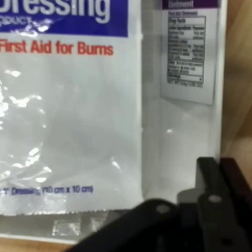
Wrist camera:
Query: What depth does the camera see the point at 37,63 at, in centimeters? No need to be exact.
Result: The depth is 16 cm.
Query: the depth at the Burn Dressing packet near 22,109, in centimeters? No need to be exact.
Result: Somewhere near 16 cm.
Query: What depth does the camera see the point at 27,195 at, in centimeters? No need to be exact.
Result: It's 17 cm away.
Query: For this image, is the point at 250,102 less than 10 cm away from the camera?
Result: No.
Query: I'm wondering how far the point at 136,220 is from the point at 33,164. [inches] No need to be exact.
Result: About 3 in.
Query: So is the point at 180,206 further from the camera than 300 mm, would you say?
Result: No.
